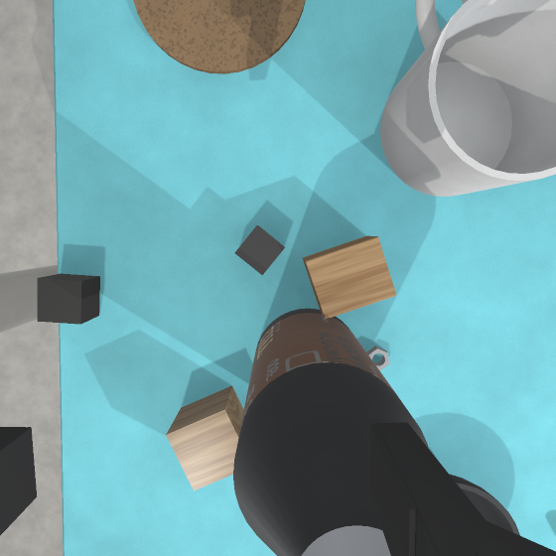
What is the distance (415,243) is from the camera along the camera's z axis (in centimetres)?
26.9

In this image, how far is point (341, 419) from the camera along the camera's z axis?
0.425 feet

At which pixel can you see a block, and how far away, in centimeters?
(259, 249), 24.8 centimeters

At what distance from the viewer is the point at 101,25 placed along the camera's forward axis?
255mm

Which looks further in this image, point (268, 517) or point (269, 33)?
point (269, 33)

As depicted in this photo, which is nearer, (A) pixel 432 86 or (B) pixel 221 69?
(A) pixel 432 86

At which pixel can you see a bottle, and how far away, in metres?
[313, 439], 0.126 metres

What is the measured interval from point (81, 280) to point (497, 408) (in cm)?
27.7

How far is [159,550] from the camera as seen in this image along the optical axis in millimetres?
293

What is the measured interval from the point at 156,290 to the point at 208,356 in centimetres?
5.5

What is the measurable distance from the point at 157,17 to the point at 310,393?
23.7 centimetres

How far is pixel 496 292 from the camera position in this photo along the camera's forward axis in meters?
0.272

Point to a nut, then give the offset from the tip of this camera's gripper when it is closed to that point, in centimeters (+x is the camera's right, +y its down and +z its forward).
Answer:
(384, 356), offset (8.5, 1.0, 17.7)

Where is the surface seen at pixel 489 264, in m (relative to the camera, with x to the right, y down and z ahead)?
(0.135, -0.009, 0.270)

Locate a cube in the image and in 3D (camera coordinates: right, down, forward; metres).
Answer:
[208, 437], at (-0.040, 0.092, 0.244)

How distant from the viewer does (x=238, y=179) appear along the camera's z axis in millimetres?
264

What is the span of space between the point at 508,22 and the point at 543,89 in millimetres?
43

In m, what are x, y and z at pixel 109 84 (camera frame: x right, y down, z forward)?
(-0.103, -0.118, 0.258)

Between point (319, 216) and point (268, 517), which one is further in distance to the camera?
point (319, 216)

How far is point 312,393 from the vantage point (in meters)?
0.139

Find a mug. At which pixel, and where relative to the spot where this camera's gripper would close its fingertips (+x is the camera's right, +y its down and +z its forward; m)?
(477, 99), offset (0.137, -0.148, 0.162)

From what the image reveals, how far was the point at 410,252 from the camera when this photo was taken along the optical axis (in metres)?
0.269
